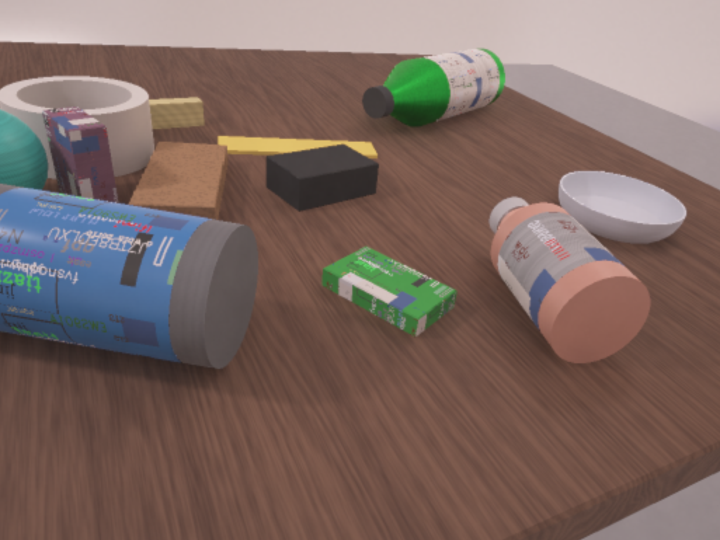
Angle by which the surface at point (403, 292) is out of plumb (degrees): 90
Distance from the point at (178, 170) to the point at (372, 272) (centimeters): 18.0
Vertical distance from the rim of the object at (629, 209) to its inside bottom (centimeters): 2.0
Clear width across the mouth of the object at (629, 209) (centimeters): 10.0
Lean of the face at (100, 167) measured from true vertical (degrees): 0
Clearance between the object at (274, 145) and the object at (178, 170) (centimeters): 2.4
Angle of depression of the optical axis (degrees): 32
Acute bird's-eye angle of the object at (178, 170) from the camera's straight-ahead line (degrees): 10
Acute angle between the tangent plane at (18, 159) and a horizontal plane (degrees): 73
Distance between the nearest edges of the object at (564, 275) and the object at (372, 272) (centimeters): 3.2
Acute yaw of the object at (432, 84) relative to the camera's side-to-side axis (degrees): 50
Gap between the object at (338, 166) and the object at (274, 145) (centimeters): 3.7
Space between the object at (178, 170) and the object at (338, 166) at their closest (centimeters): 3.1
